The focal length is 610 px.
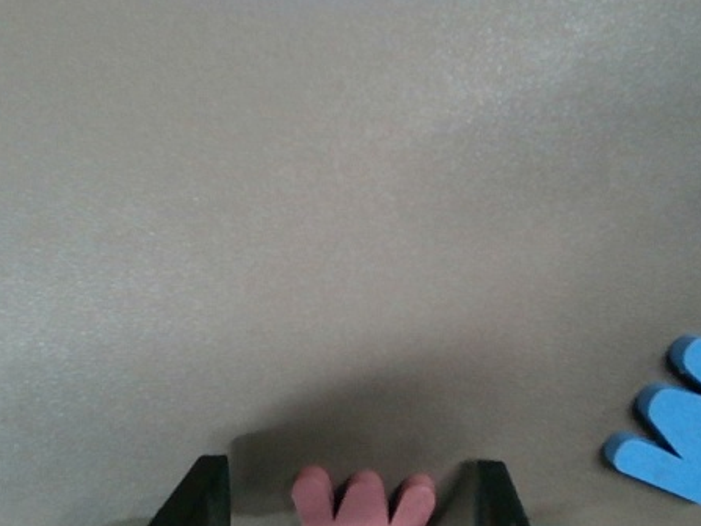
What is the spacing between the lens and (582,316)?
15.0 cm

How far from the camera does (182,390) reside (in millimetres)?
159

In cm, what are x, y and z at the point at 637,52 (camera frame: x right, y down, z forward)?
(7.1, -5.2, 14.5)

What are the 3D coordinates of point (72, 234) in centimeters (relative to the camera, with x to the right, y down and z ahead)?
(-7.1, -0.7, 15.9)

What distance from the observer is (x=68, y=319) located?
161mm

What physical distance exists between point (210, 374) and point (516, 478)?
8.3cm

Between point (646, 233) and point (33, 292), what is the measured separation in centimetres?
15.7

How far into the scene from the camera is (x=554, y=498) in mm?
153

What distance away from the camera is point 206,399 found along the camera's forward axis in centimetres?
15.9

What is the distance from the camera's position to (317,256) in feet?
0.51

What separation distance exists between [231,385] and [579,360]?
0.293 feet

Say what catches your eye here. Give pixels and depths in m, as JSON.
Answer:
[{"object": "small red lowercase letter", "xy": [361, 517], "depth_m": 0.149}]

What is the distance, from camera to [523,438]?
0.501ft

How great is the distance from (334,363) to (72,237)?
0.07 metres

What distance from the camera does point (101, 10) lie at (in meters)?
0.16
